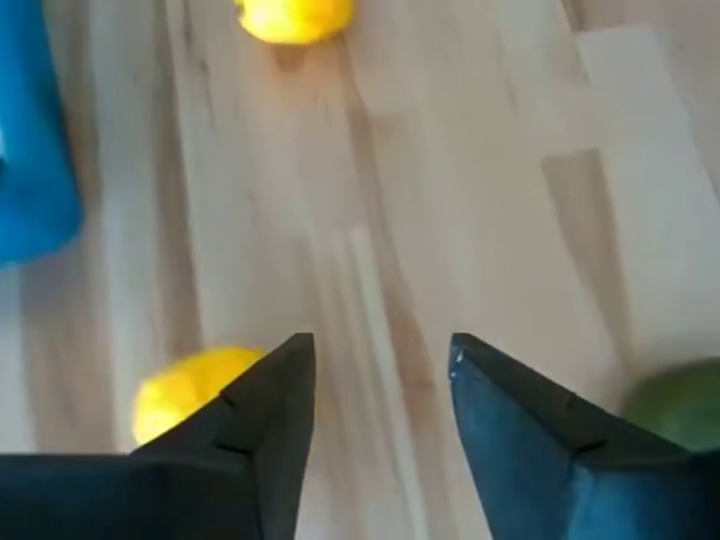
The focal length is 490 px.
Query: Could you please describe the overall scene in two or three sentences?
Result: Two dark gripper fingers reach in from the bottom of the view over a light wood surface with visible grain. Two rounded yellow objects rest on the surface, one near the top and one partly hidden behind the left finger. Part of a blue object shows at the upper left, and part of a rounded green object shows at the lower right.
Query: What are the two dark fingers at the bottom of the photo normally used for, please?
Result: Gripping and picking up objects.
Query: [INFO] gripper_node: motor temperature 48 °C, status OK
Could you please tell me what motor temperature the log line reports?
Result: The log line reports a motor temperature of 48 °C.
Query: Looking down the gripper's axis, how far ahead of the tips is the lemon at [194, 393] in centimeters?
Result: 5.9
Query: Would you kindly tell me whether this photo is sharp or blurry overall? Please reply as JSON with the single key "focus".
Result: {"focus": "blurry"}
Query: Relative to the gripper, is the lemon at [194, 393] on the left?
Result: yes
